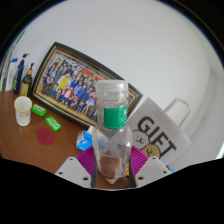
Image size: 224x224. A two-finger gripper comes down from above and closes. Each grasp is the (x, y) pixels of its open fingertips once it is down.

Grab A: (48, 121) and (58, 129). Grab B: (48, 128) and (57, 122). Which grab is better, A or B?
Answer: B

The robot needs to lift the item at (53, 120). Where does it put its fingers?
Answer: [[44, 126], [55, 119]]

